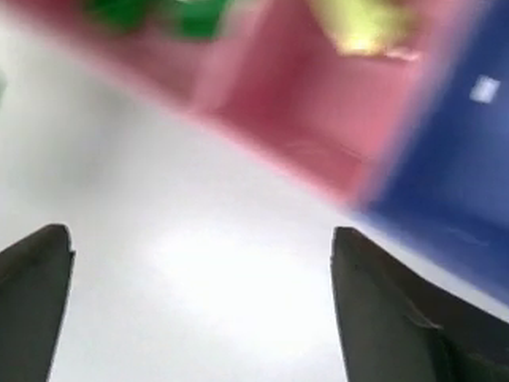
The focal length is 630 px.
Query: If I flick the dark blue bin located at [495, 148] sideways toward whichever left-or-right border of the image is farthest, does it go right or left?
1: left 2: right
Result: 1
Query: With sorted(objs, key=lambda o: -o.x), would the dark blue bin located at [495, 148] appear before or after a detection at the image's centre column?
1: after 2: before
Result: 2
